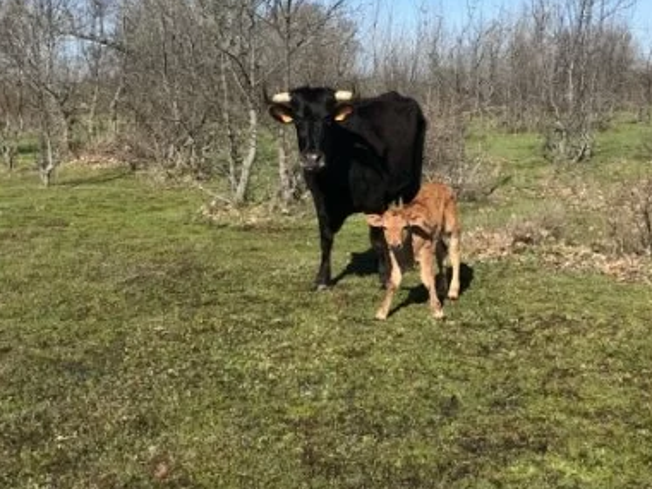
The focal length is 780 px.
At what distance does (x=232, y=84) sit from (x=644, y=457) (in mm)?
14243

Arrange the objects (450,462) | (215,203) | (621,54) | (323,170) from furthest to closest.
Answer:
(621,54) → (215,203) → (323,170) → (450,462)

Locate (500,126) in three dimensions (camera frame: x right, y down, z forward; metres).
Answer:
(9.59, -6.52, 42.10)

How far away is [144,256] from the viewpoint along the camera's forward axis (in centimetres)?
1188

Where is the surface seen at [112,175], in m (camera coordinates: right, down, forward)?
(-6.77, -2.19, 25.12)

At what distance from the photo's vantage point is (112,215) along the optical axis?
16653 millimetres

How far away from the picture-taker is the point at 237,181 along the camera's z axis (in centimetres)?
1902

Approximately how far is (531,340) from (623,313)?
51.9 inches

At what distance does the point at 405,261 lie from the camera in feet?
27.4

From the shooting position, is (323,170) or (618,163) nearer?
(323,170)

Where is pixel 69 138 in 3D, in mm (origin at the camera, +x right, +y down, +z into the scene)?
(-9668, -4026, 29952)

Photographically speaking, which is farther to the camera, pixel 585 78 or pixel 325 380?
pixel 585 78

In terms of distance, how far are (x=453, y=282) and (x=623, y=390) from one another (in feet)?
9.45

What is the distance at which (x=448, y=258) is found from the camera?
9743 mm

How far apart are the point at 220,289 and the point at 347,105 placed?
2.84 m

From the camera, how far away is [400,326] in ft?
25.8

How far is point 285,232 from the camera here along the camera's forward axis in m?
14.1

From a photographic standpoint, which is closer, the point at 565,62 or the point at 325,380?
the point at 325,380

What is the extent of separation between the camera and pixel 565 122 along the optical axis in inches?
1017

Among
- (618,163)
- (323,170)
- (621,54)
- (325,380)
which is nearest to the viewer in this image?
(325,380)

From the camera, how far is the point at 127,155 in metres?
26.9

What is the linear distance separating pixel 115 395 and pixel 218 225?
8858 millimetres

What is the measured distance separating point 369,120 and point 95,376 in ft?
15.6
